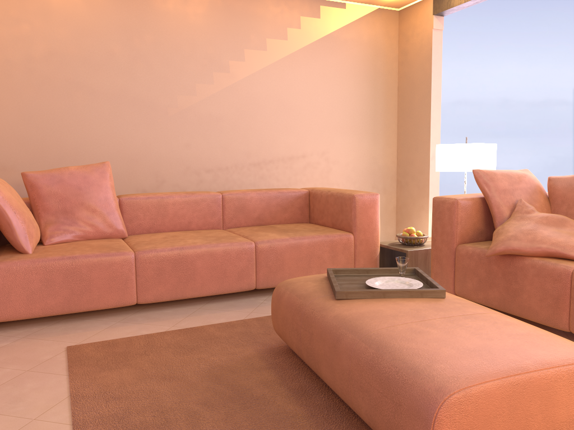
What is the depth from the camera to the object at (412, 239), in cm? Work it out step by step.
Opposite edges: (396, 236), (428, 237)
Physical size across the line of sight: about 24.1 cm
Apparent size = sqrt((428 - 396)^2 + (237 - 236)^2) = 32 px
Focal length: about 500 px
Distance = focal length * physical size / apparent size = 500 * 24.1 / 32 = 376.6 cm
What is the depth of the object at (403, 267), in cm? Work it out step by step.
Opposite edges: (402, 256), (402, 276)
Physical size across the line of sight: about 9.5 cm
Apparent size = 276 - 256 = 20 px
Distance = focal length * physical size / apparent size = 500 * 9.5 / 20 = 237.5 cm
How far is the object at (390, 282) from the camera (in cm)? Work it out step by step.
Opposite edges: (365, 283), (422, 283)
Physical size across the line of sight: about 24.3 cm
Apparent size = 422 - 365 = 57 px
Distance = focal length * physical size / apparent size = 500 * 24.3 / 57 = 213.2 cm
